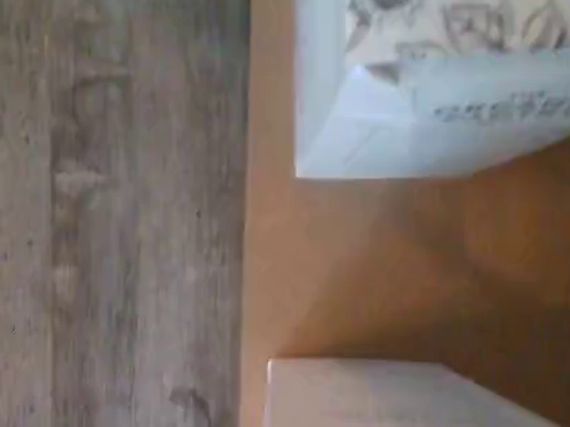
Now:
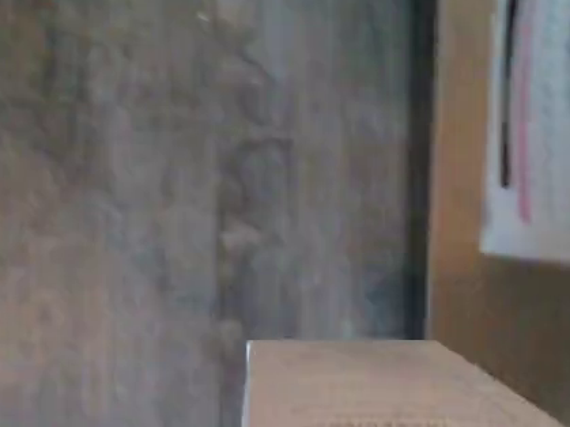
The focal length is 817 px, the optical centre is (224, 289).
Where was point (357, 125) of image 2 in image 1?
[195, 64]
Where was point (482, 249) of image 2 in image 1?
[297, 174]
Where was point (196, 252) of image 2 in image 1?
[28, 194]
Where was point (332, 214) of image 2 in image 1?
[171, 155]
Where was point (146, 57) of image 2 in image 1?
out of view
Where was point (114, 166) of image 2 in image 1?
out of view
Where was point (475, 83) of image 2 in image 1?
out of view
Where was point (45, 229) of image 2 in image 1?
out of view
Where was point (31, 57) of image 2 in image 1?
out of view
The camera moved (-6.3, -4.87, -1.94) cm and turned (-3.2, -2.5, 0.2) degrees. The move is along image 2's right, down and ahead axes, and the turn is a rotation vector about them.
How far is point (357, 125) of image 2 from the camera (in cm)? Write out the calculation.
Same point in image 1: (195, 64)
Lens distortion: small
Corrected for the turn = (195, 64) rotated by (3.2, 2.5, -0.2) degrees = (230, 14)
Shift in x = 230 - 357 = -127 px
Pixels from centre = 230 - 224 = 6 px
Depth = (focal length * move right - pixels from centre * move ahead) / shift = (817 * (-6.3) - 6 * (-1.94)) / (-127) = (-5147.1 - (-11.64)) / (-127) = -5135.46 / (-127) = 40.4 cm
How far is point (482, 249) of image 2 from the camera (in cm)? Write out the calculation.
Same point in image 1: (297, 174)
Lens distortion: small
Corrected for the turn = (297, 174) rotated by (3.2, 2.5, -0.2) degrees = (333, 126)
Shift in x = 333 - 482 = -149 px
Pixels from centre = 333 - 224 = 109 px
Depth = (focal length * move right - pixels from centre * move ahead) / shift = (817 * (-6.3) - 109 * (-1.94)) / (-149) = (-5147.1 - (-211.46)) / (-149) = -4935.64 / (-149) = 33.1 cm
